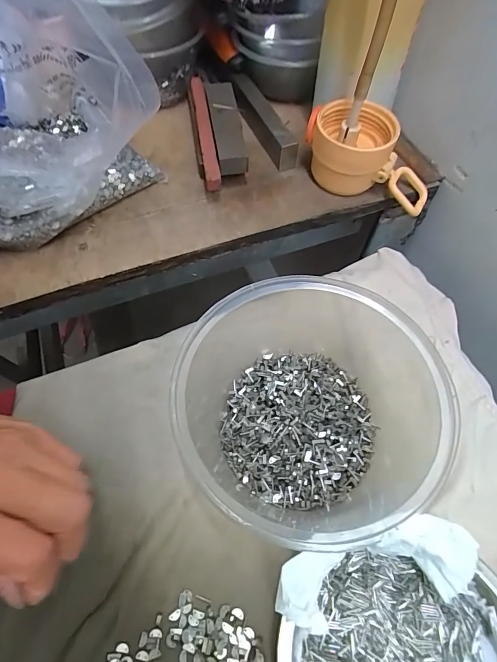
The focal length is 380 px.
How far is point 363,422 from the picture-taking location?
250 millimetres

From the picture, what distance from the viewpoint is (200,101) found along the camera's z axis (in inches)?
13.78

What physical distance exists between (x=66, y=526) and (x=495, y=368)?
40.4 centimetres

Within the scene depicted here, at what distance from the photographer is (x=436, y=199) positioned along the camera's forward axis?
0.341 metres

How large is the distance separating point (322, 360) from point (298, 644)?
0.522ft

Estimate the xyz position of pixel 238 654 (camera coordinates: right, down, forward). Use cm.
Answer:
(-0.5, 16.5, 19.2)

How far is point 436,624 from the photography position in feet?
0.660

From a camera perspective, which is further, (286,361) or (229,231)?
(229,231)

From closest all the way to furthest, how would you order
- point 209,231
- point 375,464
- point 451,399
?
1. point 451,399
2. point 375,464
3. point 209,231

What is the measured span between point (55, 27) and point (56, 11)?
0.014 m

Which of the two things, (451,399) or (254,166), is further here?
(254,166)

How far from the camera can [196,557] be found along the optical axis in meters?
0.214

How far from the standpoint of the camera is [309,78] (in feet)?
1.155

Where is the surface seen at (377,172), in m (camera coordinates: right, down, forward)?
(0.103, -0.127, 0.302)

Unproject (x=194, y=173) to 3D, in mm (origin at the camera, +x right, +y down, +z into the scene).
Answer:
(-49, -142, 339)

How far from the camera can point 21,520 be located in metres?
0.169

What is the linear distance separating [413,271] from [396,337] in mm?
138

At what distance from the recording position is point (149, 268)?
0.294 meters

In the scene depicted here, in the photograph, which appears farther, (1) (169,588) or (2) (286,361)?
(2) (286,361)

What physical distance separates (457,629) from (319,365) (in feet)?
0.530

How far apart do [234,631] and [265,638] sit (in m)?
0.016

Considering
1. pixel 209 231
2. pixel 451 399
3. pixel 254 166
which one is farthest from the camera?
pixel 254 166

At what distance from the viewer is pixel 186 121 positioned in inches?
14.78
